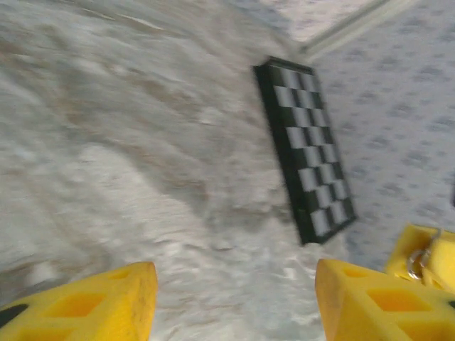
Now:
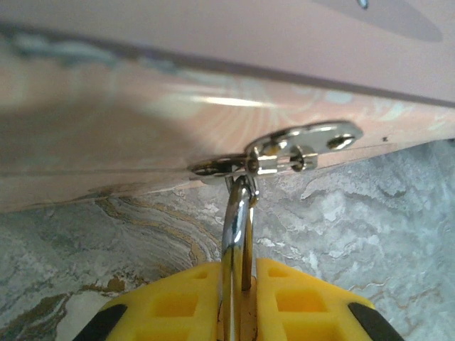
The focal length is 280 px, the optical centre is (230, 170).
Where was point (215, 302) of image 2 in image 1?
on the gripper
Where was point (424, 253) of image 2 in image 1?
[234, 285]
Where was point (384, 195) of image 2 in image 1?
[213, 248]
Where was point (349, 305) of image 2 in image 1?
on the gripper
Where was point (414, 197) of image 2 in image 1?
[237, 252]
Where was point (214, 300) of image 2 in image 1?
on the gripper
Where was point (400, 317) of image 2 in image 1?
[202, 314]
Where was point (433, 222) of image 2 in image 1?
[248, 269]
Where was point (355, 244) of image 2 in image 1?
[181, 270]
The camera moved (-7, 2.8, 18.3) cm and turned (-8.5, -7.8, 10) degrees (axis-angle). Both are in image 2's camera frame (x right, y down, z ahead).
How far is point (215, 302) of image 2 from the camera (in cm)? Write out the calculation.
In image 1: it moves with the camera, so can't triangulate
Depth by eye ≈ 6.5 cm
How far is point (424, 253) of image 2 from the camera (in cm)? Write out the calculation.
In image 1: (234, 285)
Lens distortion: small
Without the rotation = (234, 285) rotated by (8.5, 7.8, -10) degrees = (287, 235)
Disparity in x = 287 - 424 = -137 px
Pixels from centre = 287 - 230 = 57 px
Depth = (focal length · move right - pixels from centre · move ahead) / disparity = (280 · (-7) - 57 · 18.3) / (-137) = (-1960 - 1043.1) / (-137) = -3003.1 / (-137) = 21.9 cm
